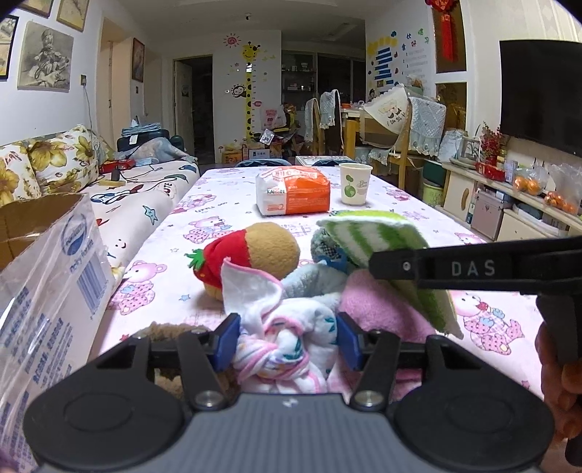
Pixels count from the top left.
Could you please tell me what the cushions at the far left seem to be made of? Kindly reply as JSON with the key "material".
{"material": "fabric"}
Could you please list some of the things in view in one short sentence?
I can see a bundle of colourful soft items, an orange and white package, a pale cup, floral cushions and framed pictures.
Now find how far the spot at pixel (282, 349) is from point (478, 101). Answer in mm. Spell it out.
one thousand seven hundred forty-eight millimetres
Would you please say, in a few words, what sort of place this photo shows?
A lived-in room indoors
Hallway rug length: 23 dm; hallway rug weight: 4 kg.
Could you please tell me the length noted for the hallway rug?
23 dm
